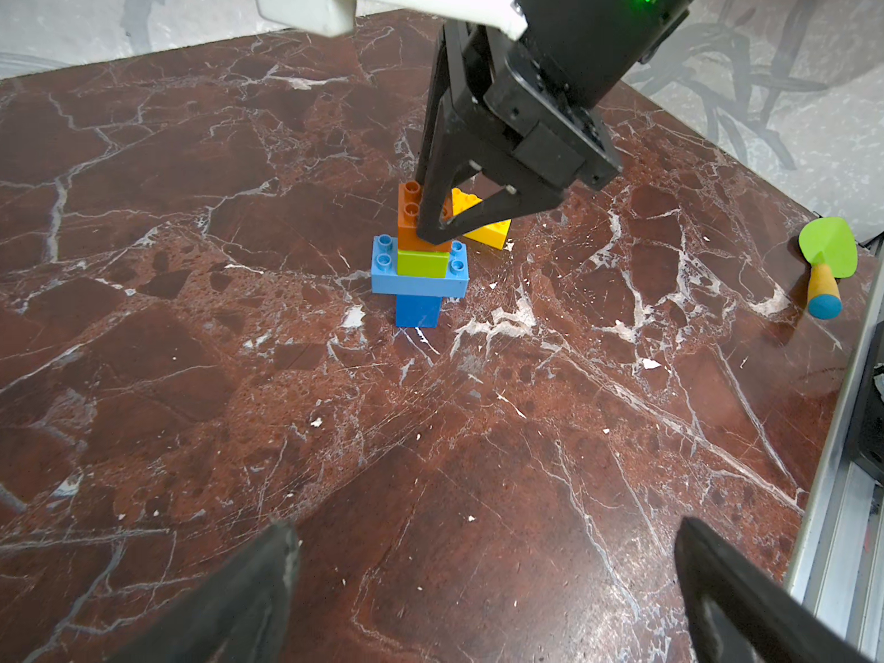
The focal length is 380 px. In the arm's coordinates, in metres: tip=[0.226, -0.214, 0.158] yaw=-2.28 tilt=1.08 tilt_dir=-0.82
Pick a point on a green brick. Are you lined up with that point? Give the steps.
Green brick: at (422, 264)
Spot straight below the gripper: (430, 573)
Gap right in the picture ≈ -0.025 m
Gap up in the picture ≈ 0.150 m
Picture right, in the arm's axes = (cos(yaw), sin(yaw)) = (cos(-2.28), sin(-2.28)) = (-0.651, -0.759)
Picture up, in the arm's axes = (-sin(yaw), cos(yaw)) = (0.759, -0.651)
Move = gap right * picture right + gap up * picture up = -0.025 * (-0.651, -0.759) + 0.150 * (0.759, -0.651) = (0.130, -0.079) m
Goal = tip + move = (0.226, -0.214) + (0.130, -0.079) = (0.356, -0.293) m
Length of the move = sqrt(0.130^2 + (-0.079)^2) = 0.152 m
Lined up (within 0.02 m)? 0.152 >= 0.02, so no
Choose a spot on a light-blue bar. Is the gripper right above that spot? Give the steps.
Light-blue bar: at (384, 270)
Spot straight below the gripper: (430, 573)
Gap right in the picture ≈ -0.048 m
Gap up in the picture ≈ 0.151 m
Picture right, in the arm's axes = (cos(yaw), sin(yaw)) = (cos(-2.28), sin(-2.28)) = (-0.651, -0.759)
Picture up, in the arm's axes = (-sin(yaw), cos(yaw)) = (0.759, -0.651)
Move = gap right * picture right + gap up * picture up = -0.048 * (-0.651, -0.759) + 0.151 * (0.759, -0.651) = (0.146, -0.062) m
Goal = tip + move = (0.226, -0.214) + (0.146, -0.062) = (0.372, -0.276) m
Length of the move = sqrt(0.146^2 + (-0.062)^2) = 0.159 m
Lined up (within 0.02 m)? 0.159 >= 0.02, so no
